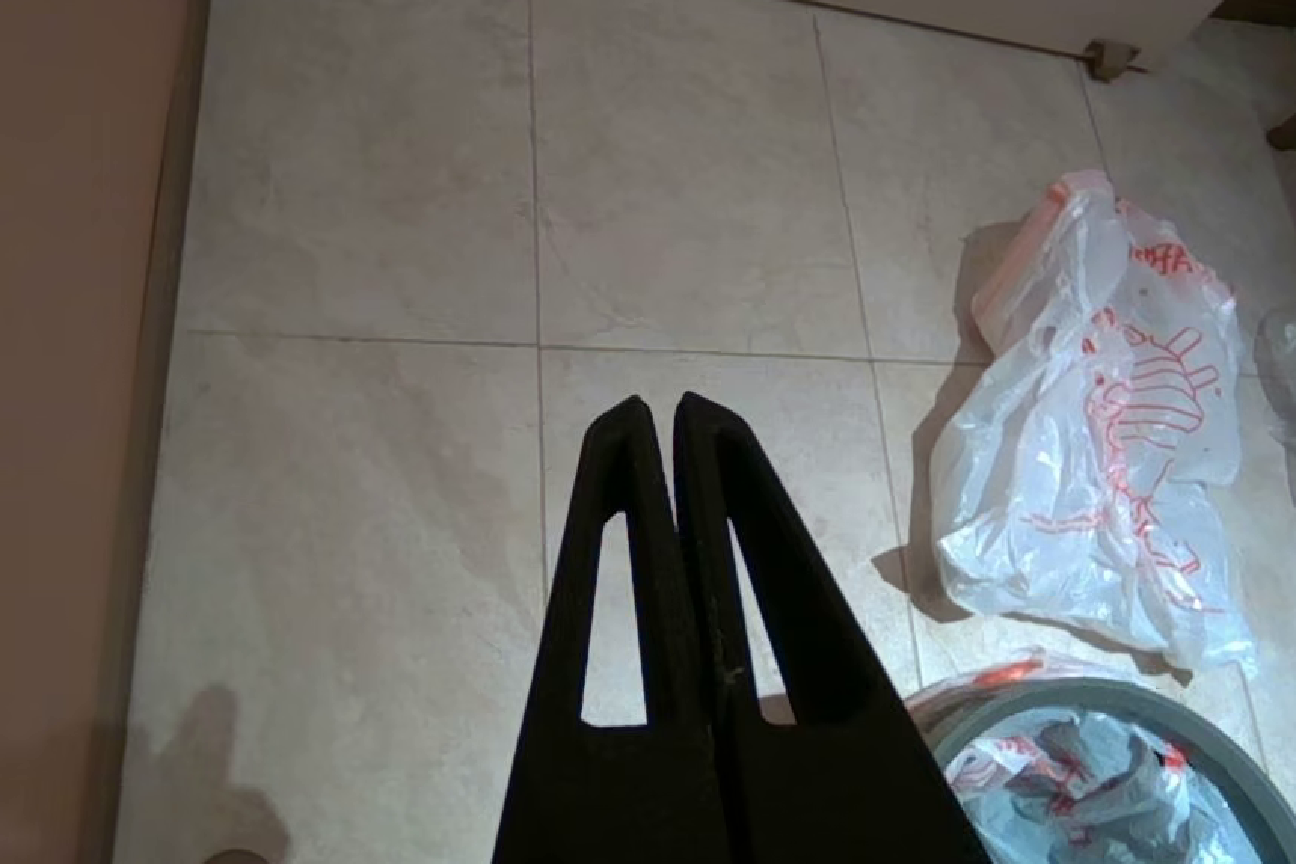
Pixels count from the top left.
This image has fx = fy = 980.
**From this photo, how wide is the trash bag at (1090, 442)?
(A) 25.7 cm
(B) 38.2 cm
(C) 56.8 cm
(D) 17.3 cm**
A

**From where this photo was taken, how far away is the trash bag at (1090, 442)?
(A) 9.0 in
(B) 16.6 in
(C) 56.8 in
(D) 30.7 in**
D

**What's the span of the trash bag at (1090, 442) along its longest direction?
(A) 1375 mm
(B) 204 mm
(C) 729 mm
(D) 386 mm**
D

